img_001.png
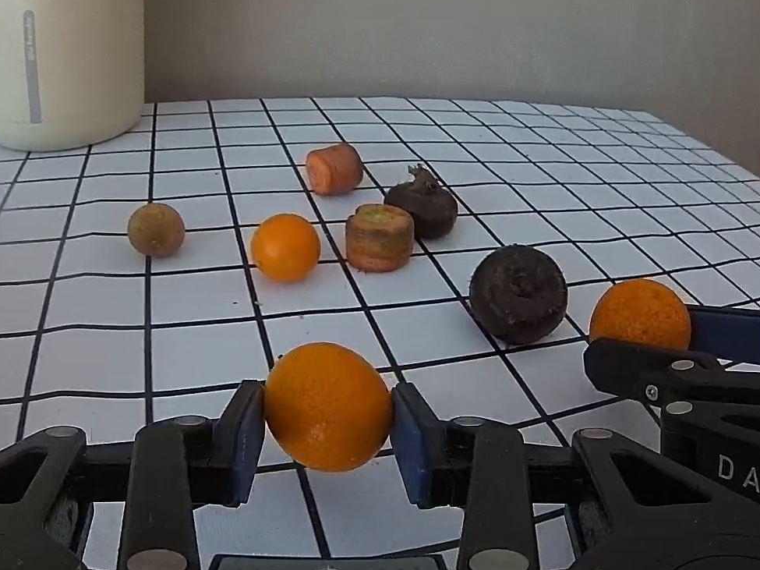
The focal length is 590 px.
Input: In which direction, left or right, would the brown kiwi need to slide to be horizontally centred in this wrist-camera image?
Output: right
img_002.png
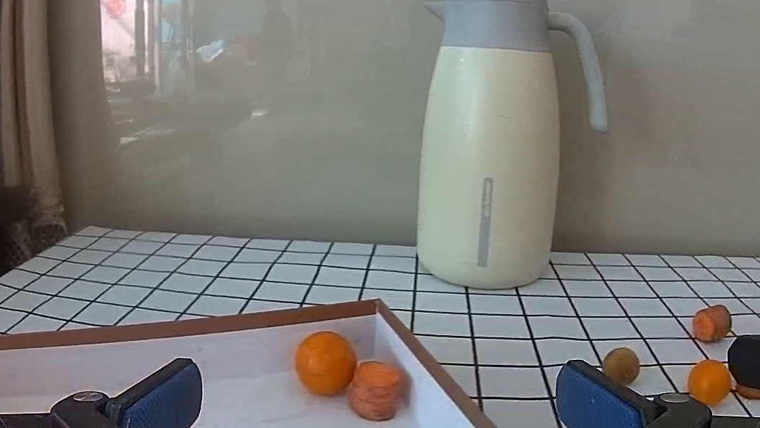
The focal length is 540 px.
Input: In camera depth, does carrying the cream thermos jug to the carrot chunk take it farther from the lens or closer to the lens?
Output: closer
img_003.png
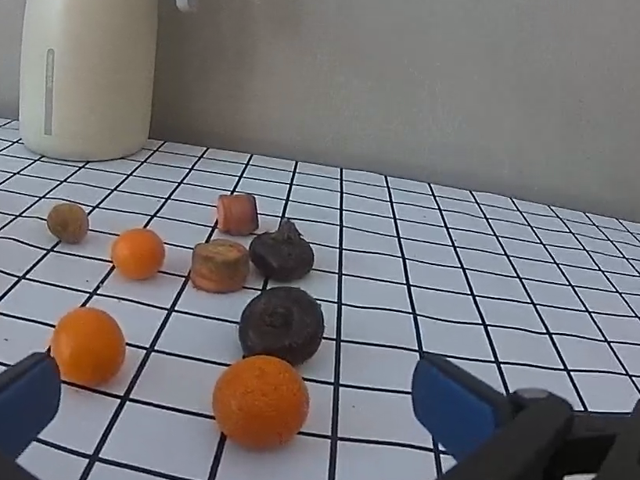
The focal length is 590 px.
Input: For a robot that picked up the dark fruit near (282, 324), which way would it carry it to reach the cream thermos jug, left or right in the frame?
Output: left
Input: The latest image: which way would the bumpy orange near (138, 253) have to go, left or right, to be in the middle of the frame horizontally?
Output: right
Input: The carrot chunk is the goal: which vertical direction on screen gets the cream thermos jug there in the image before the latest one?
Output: down
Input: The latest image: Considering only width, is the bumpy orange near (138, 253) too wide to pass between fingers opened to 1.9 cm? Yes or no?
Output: yes
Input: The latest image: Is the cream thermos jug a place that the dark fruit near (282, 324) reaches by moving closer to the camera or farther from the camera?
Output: farther
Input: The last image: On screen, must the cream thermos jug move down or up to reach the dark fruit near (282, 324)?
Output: down
